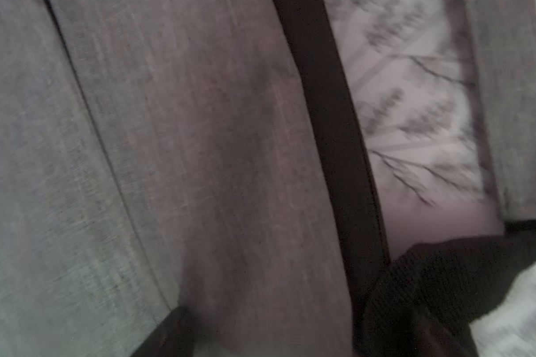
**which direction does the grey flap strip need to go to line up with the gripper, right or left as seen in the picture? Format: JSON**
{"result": "left"}

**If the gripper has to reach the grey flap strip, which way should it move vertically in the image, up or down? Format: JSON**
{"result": "up"}

